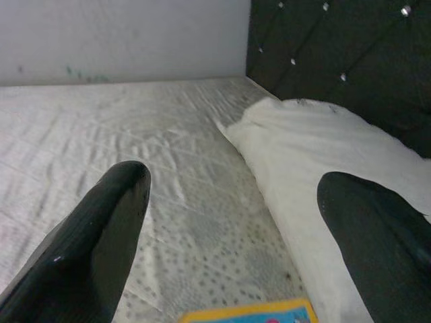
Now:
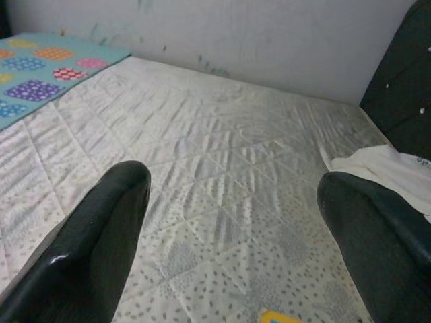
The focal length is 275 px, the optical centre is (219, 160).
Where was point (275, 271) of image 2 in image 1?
[188, 264]
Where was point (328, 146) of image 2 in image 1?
[224, 119]
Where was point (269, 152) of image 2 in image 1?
[163, 142]
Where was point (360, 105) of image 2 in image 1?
[246, 74]
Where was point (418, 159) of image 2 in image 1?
[297, 101]
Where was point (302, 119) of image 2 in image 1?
[193, 101]
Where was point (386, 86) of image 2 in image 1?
[260, 50]
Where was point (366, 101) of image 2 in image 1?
[250, 69]
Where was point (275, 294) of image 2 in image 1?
[192, 289]
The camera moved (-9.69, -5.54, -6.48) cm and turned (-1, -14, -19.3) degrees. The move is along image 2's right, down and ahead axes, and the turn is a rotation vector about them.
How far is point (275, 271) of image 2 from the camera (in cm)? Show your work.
Match in image 1: (188, 264)
Lens distortion: small
Without the rotation = (188, 264) rotated by (1, 14, 19.3) degrees = (223, 253)
Shift in x = 223 − 275 = -52 px
Pixels from centre = 223 − 219 = 4 px
Depth = (focal length × move right − pixels from centre × move ahead) ÷ shift = (275 × (-9.69) − 4 × (-6.48)) ÷ (-52) = (-2664.75 − (-25.92)) ÷ (-52) = -2638.83 ÷ (-52) = 50.7 cm
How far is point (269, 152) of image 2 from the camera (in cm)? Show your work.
Match in image 1: (163, 142)
Lens distortion: small
Without the rotation = (163, 142) rotated by (1, 14, 19.3) degrees = (239, 131)
Shift in x = 239 − 269 = -30 px
Pixels from centre = 239 − 219 = 20 px
Depth = (focal length × move right − pixels from centre × move ahead) ÷ shift = (275 × (-9.69) − 20 × (-6.48)) ÷ (-30) = (-2664.75 − (-129.6)) ÷ (-30) = -2535.15 ÷ (-30) = 84.5 cm
